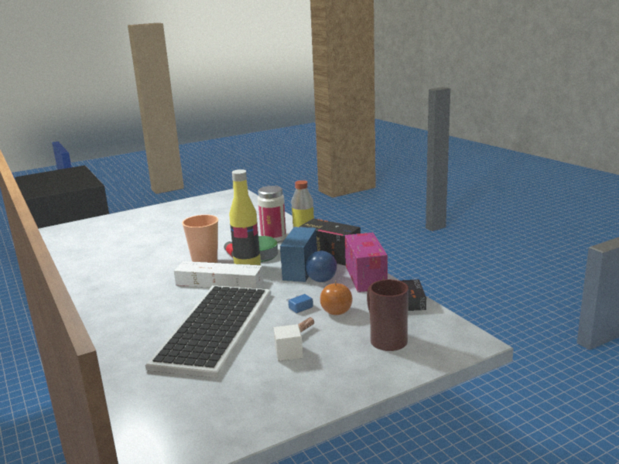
For this image, determine the depth of the box at (x=365, y=260). Report lengths in feet. Round it. Write numbers in words.
Four feet.
Estimate how far from the lens the surface at (x=263, y=230) is. Report lengths in feet. Round it. Write numbers in words.
Five feet.
which one closer to camera, the cube at (x=288, y=342) or the block at (x=297, y=253)?
The cube.
